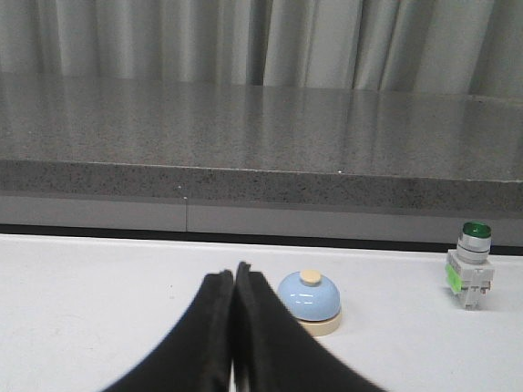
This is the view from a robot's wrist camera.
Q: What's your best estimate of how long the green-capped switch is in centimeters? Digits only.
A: 9.0
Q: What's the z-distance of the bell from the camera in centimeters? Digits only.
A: 39.5
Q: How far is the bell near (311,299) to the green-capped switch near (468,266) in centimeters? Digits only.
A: 15.6
